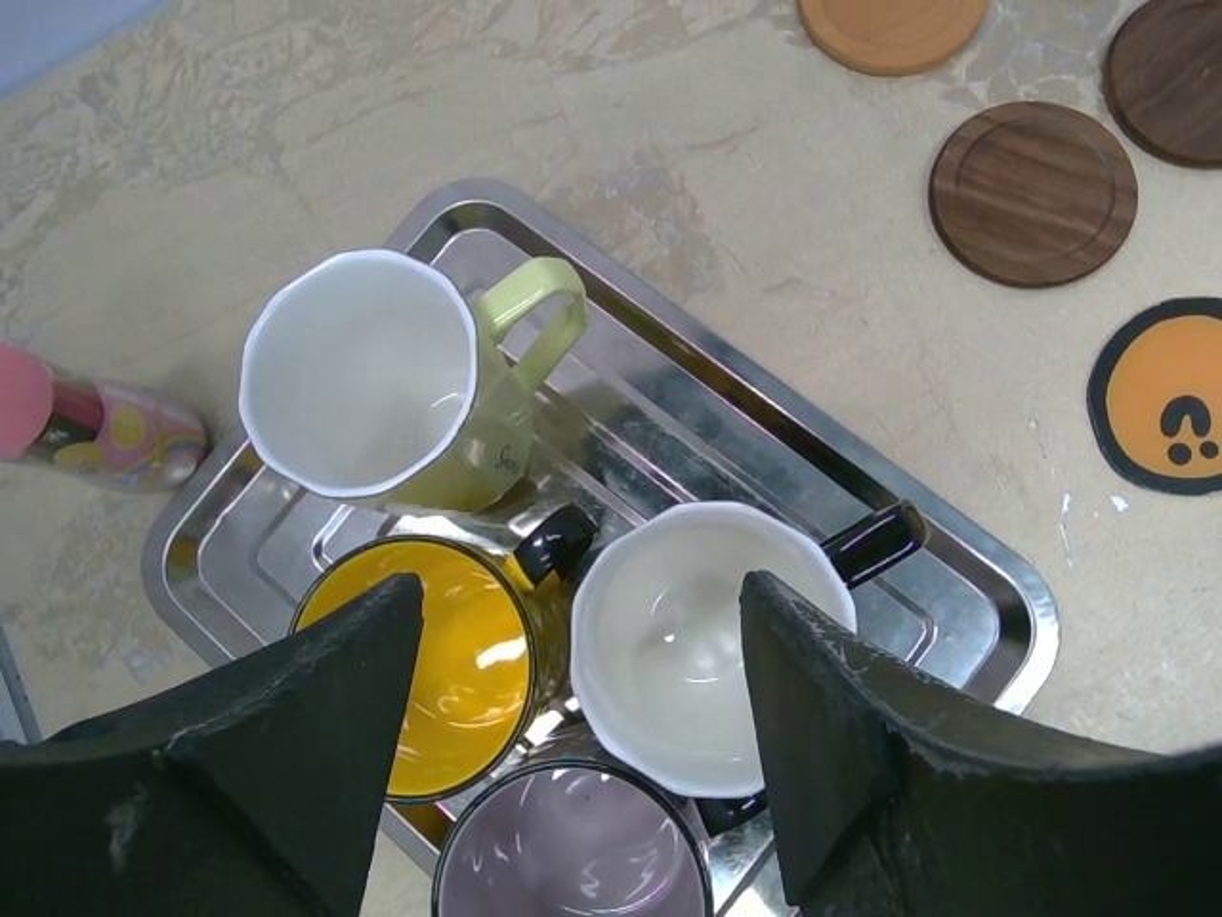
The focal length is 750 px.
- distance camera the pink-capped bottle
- 30.4 cm
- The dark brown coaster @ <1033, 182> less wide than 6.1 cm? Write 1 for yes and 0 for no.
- 0
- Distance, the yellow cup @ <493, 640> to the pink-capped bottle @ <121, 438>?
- 17.6 cm
